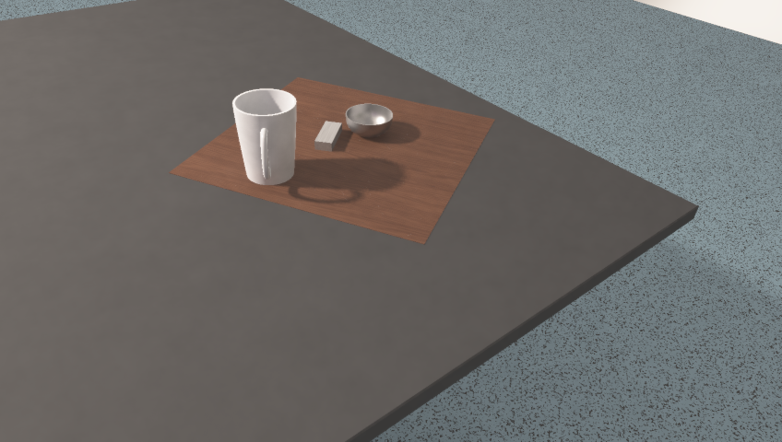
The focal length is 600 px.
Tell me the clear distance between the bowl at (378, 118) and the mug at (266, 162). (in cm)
Approximately 13.7 cm.

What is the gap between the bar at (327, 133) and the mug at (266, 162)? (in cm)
Approximately 6.5 cm.

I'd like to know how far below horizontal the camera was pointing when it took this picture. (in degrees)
Approximately 37 degrees.

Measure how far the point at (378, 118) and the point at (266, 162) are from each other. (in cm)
Approximately 32.5 cm.

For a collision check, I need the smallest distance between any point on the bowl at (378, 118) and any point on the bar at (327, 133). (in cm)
Approximately 1.0 cm.

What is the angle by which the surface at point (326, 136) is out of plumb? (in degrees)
Approximately 90 degrees.

